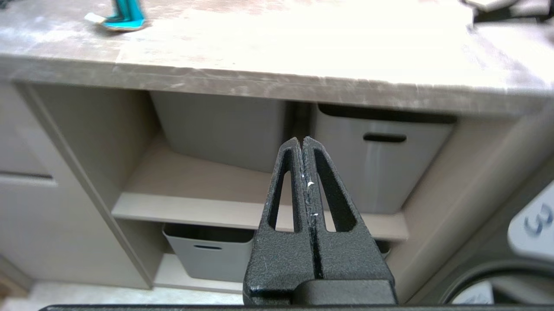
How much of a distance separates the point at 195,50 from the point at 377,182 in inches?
17.48

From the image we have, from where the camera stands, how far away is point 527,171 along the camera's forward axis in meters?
0.41

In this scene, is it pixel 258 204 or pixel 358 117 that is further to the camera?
pixel 258 204

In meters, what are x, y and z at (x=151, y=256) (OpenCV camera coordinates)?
(-0.410, 0.330, 0.904)

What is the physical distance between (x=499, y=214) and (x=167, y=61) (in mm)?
560

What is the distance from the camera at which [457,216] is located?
515 millimetres

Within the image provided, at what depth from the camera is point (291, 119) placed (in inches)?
28.24

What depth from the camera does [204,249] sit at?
0.79 m

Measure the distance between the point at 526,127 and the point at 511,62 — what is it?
0.314ft

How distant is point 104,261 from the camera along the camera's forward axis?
808 millimetres

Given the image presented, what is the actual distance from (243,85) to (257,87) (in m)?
0.02

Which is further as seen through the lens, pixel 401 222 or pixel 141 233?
pixel 141 233

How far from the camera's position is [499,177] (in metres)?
0.43

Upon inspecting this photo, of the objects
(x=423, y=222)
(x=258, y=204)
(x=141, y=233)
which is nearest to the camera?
(x=423, y=222)

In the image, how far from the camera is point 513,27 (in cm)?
49.8

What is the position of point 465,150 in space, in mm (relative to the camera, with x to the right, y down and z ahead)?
(324, -8, 475)

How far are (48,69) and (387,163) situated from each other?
1.843 ft

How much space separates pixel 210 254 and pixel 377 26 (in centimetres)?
70.8

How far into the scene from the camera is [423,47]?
16.22 inches

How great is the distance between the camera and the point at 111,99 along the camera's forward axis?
63.5 cm

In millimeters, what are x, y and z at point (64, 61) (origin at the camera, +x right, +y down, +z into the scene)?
(-263, -116, 341)

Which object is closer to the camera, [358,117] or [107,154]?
[358,117]

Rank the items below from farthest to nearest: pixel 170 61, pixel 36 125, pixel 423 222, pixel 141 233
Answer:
pixel 141 233
pixel 423 222
pixel 36 125
pixel 170 61
